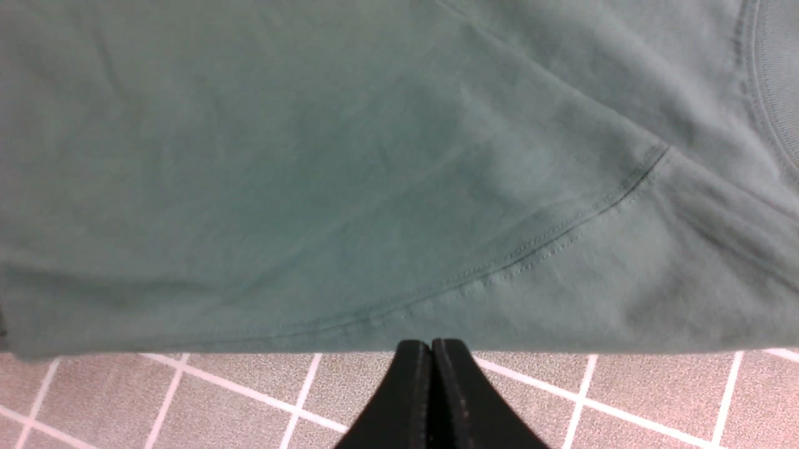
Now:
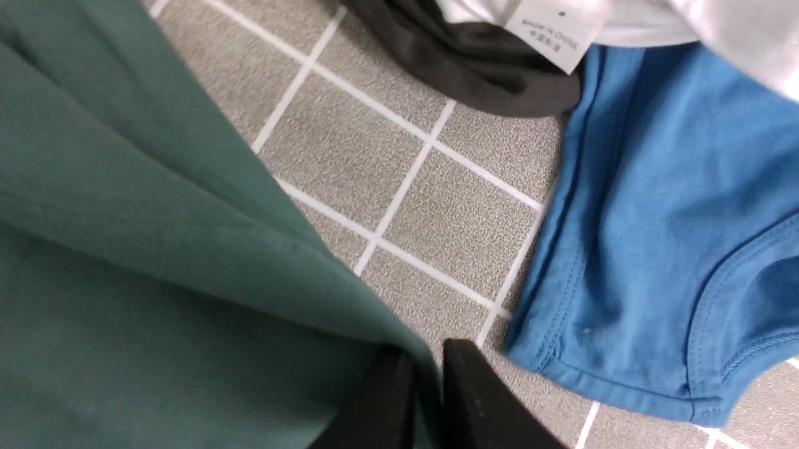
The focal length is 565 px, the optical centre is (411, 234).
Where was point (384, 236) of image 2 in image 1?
out of view
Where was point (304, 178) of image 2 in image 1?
out of view
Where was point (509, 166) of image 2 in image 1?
out of view
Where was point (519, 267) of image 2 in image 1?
out of view
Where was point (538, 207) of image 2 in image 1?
out of view
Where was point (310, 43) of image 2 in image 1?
out of view
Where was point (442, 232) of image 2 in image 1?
out of view
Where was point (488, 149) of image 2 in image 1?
out of view
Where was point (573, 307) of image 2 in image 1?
out of view
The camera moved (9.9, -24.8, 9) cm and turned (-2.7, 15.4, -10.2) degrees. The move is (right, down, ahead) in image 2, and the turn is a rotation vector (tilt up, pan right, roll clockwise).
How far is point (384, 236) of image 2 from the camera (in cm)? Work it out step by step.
Match in image 1: out of view, so can't triangulate
Depth: about 19.9 cm
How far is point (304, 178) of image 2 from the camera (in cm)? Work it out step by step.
Match in image 1: out of view, so can't triangulate
Depth: about 19.5 cm
